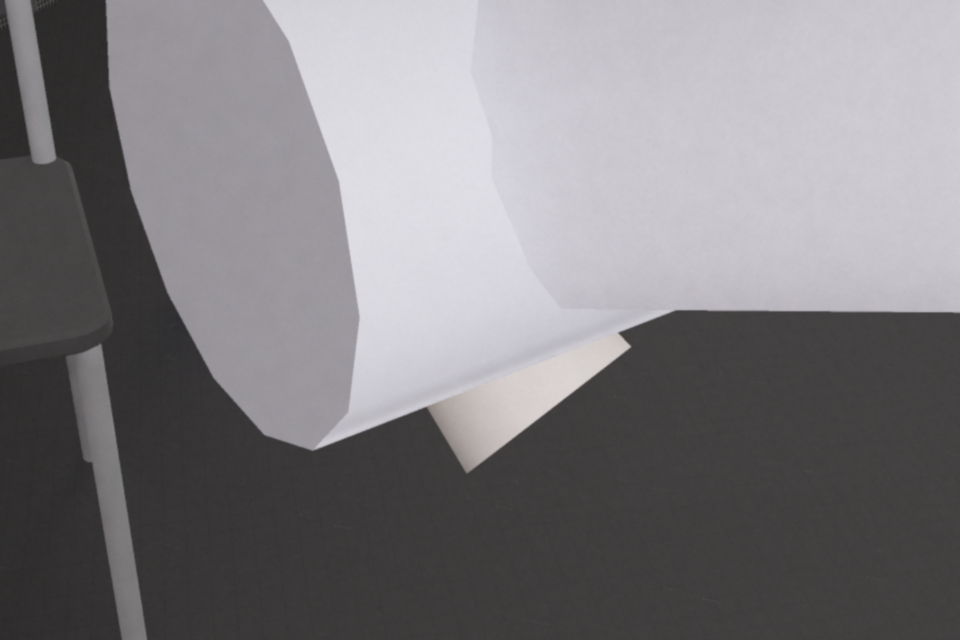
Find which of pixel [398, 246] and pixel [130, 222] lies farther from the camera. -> Pixel [130, 222], I'd say.
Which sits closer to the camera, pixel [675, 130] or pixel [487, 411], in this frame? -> Pixel [675, 130] is closer.
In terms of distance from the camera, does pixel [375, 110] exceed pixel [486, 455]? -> No
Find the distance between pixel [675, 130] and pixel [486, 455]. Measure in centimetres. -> Looks like 29.6 centimetres.
